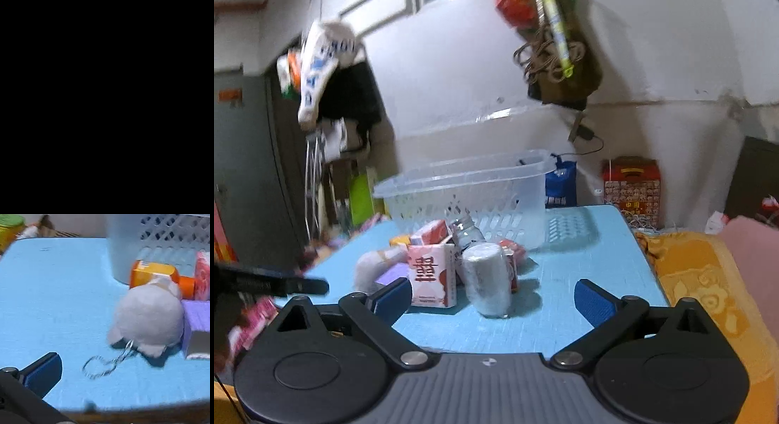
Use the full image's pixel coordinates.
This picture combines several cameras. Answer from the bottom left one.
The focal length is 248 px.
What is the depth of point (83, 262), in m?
0.39
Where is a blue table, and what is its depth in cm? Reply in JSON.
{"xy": [45, 302], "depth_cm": 28.7}
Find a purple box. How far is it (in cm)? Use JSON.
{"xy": [204, 329], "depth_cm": 21.8}
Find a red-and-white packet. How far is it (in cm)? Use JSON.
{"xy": [208, 275], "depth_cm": 25.2}
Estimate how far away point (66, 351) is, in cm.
22.5
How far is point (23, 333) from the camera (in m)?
0.24
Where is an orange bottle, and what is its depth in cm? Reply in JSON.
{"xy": [157, 270], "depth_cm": 28.1}
